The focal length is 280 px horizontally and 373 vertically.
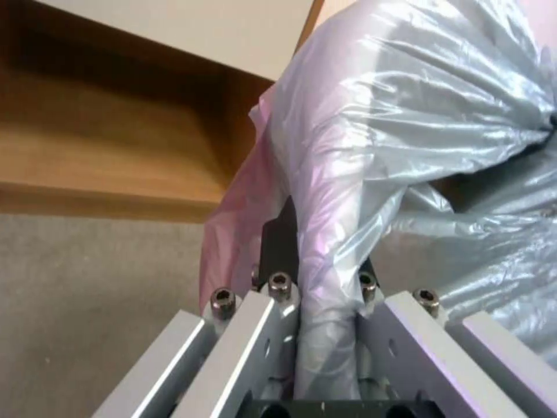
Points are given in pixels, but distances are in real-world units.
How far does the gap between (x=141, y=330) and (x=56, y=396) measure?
112mm

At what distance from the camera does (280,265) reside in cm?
10.6

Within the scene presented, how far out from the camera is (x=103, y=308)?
42.3 cm

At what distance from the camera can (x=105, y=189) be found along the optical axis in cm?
44.3

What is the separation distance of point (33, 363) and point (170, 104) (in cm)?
40.6

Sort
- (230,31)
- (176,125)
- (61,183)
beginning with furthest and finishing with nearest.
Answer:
(176,125) → (61,183) → (230,31)

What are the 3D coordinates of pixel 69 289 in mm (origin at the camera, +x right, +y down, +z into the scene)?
(-309, 90, 415)

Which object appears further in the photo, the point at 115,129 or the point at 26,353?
the point at 115,129

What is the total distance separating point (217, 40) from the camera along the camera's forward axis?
0.339 metres

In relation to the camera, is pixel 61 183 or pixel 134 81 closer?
pixel 61 183

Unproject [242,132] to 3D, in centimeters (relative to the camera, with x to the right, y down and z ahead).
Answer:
(-7.0, -10.9, 54.1)

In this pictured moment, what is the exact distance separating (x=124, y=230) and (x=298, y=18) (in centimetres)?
38.5

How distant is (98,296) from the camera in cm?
42.8

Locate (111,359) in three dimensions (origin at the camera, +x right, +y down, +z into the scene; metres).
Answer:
(-0.237, 0.159, 0.397)

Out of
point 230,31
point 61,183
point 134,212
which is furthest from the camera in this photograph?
point 134,212

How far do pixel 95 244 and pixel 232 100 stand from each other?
32.3cm

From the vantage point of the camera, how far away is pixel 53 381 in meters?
0.357

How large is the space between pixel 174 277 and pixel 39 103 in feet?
1.008

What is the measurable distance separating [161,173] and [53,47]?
0.933 ft

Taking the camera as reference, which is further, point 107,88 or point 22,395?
point 107,88

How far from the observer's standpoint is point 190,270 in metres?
0.516

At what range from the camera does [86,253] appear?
0.447 m

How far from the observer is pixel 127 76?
0.584m
